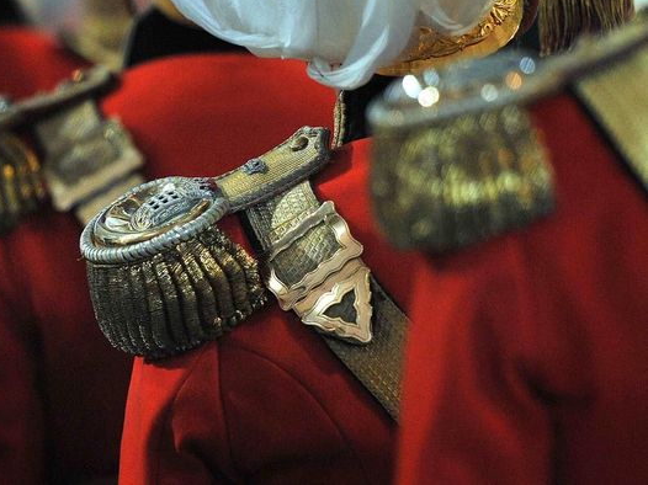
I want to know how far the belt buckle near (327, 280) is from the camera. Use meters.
1.48m
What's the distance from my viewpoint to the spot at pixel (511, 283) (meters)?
1.28m
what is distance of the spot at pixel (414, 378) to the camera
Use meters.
1.32m
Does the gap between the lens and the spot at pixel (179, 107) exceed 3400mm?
Nope
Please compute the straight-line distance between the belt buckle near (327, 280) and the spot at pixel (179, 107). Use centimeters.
49cm
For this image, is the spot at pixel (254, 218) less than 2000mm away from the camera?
Yep
